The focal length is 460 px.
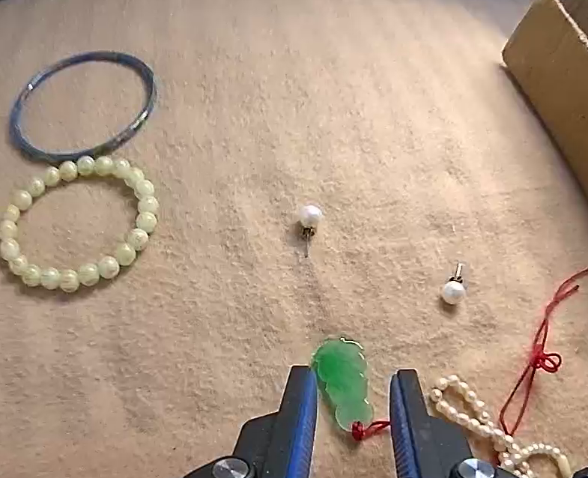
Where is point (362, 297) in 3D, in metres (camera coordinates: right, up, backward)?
(0.024, -0.021, -0.162)

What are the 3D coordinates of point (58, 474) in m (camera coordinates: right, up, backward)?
(-0.076, -0.070, -0.116)

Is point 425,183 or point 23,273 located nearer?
point 23,273

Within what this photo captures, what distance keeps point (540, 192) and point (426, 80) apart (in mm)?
85

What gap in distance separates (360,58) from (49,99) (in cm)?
15.9

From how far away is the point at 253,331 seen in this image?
150 millimetres

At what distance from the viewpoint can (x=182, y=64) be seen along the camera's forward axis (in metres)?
0.21

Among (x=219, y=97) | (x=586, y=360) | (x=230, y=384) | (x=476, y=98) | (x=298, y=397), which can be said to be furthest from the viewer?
(x=476, y=98)

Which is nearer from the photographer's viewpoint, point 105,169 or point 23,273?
point 23,273

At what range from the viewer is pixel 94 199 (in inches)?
6.54

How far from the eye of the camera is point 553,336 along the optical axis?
164 millimetres

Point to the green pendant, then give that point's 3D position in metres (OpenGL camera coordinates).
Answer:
(342, 381), at (0.015, -0.046, -0.145)

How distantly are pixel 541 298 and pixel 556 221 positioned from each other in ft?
0.15

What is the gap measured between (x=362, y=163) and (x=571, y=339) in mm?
117

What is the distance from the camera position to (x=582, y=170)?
0.21 meters

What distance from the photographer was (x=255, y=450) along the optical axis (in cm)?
8.7

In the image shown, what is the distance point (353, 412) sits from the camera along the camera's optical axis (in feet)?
0.46

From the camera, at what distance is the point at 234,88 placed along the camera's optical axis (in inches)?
8.08
